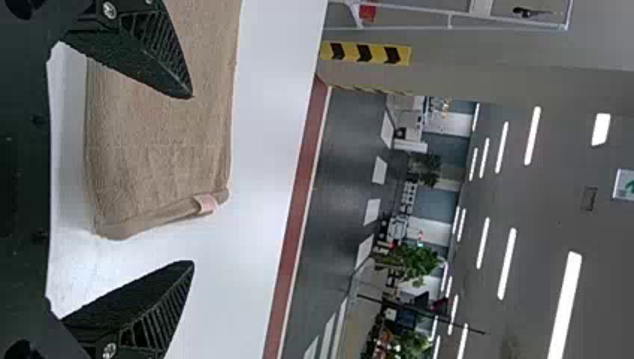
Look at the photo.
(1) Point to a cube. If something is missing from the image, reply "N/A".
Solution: N/A
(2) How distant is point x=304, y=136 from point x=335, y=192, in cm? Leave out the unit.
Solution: 146
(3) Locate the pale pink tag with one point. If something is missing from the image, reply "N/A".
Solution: x=205, y=202
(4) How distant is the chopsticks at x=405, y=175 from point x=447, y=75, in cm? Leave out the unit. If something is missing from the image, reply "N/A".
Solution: N/A
